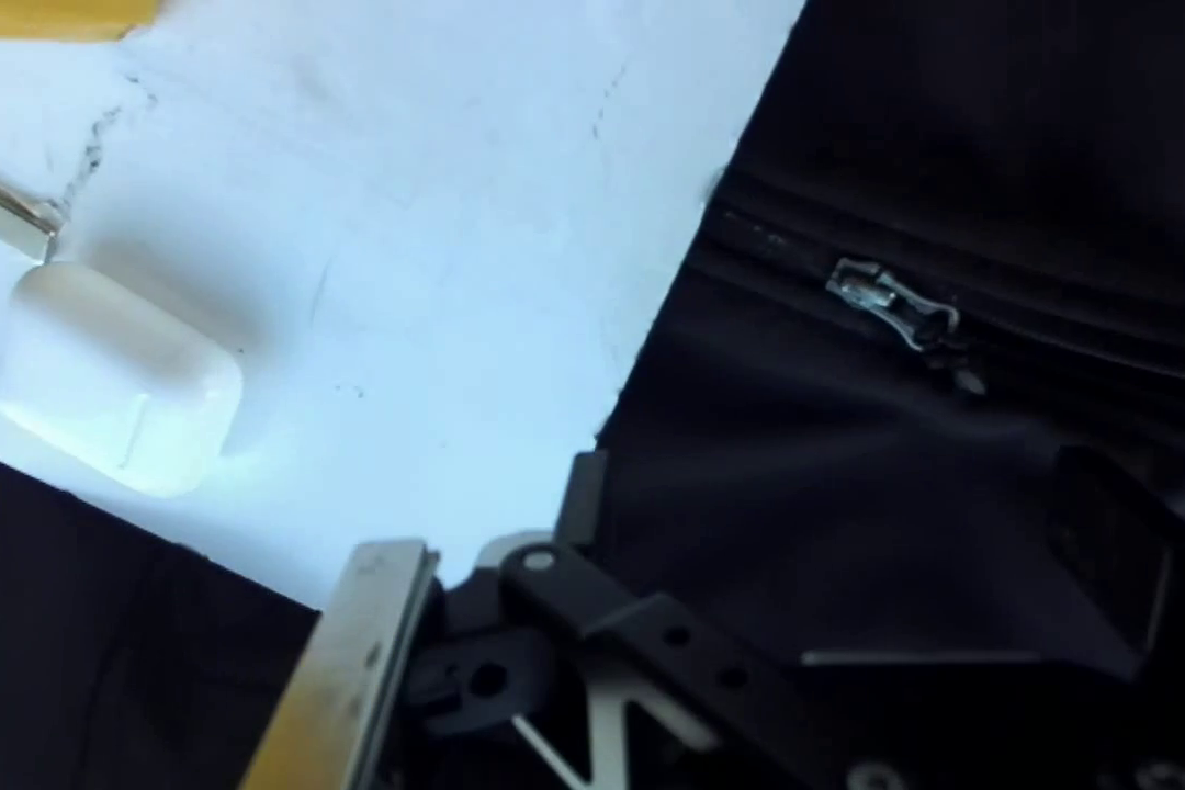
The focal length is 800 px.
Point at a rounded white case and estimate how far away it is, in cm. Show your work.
Pixel: (122, 377)
Edges: (67, 453), (154, 305)
Apparent span = √((154 - 67)² + (453 - 305)²) = 172 px
Actual span ≈ 3.9 cm
Depth = focal length × actual span / apparent span = 800 × 3.9 / 172 = 18.1 cm
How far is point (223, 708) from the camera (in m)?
0.214
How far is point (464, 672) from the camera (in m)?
0.113
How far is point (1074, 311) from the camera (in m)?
0.171
